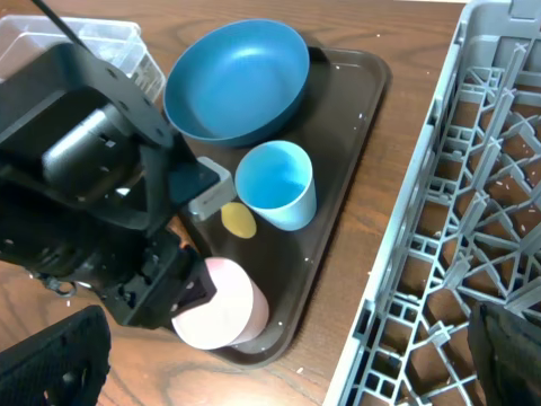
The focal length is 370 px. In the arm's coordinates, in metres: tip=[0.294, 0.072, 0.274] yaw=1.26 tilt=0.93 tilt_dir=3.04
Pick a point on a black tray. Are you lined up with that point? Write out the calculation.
Black tray: at (281, 255)
Going straight down, the gripper lands at: (354, 368)
Offset right in the image ≈ -0.079 m
Offset up in the image ≈ 0.119 m
Image right, in the arm's axes = (cos(yaw), sin(yaw)) = (cos(1.26), sin(1.26)) = (0.306, 0.952)
Image up, in the arm's axes = (-sin(yaw), cos(yaw)) = (-0.952, 0.306)
Move = offset right * image right + offset up * image up = -0.079 * (0.306, 0.952) + 0.119 * (-0.952, 0.306) = (-0.137, -0.039) m
New position = tip + move = (0.294, 0.072) + (-0.137, -0.039) = (0.157, 0.033) m
Distance to move = sqrt((-0.137)^2 + (-0.039)^2) = 0.142 m
Lined up (within 0.02 m)? 0.142 >= 0.02, so no
